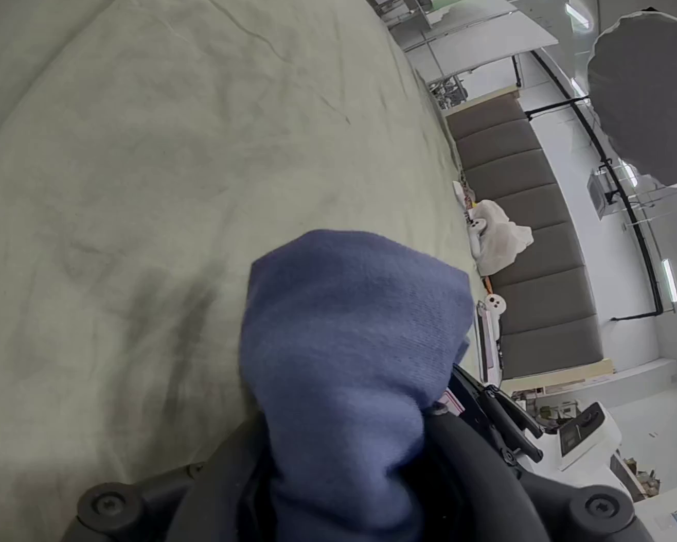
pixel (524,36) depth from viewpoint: 180.2 centimeters
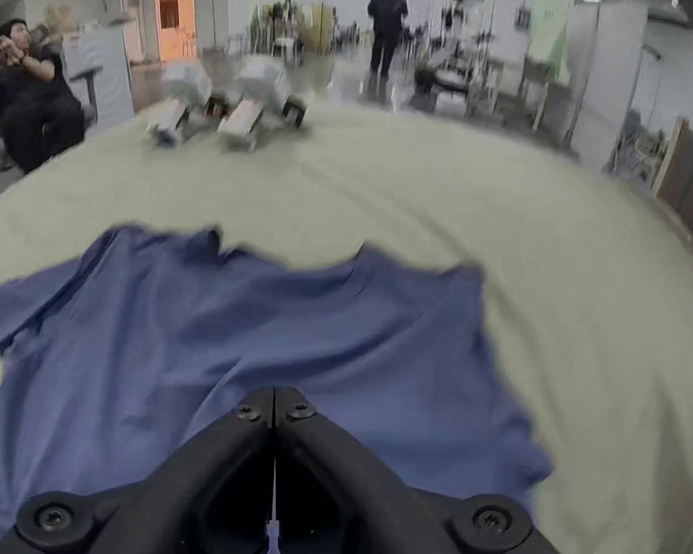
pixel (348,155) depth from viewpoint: 57.4 centimeters
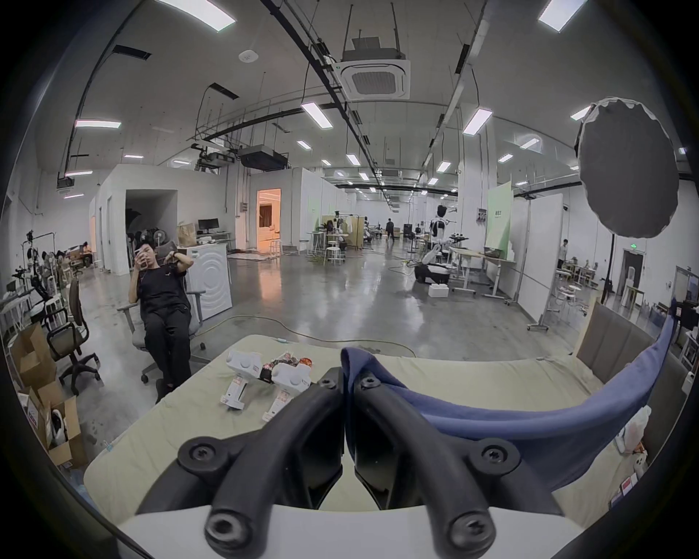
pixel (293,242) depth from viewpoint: 660.1 centimeters
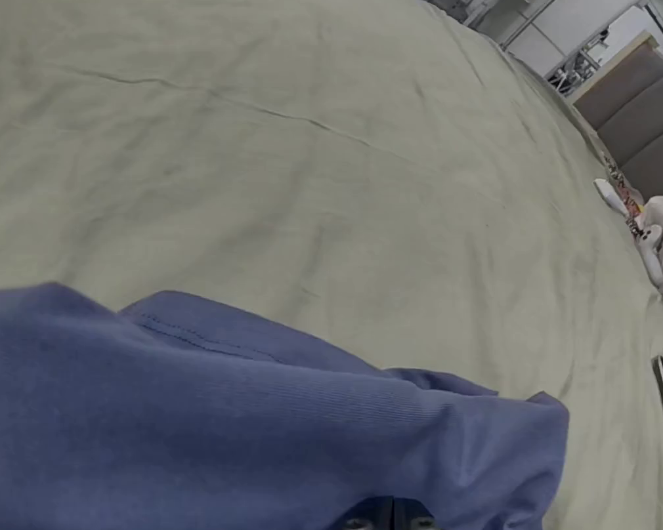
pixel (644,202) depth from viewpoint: 70.4 centimeters
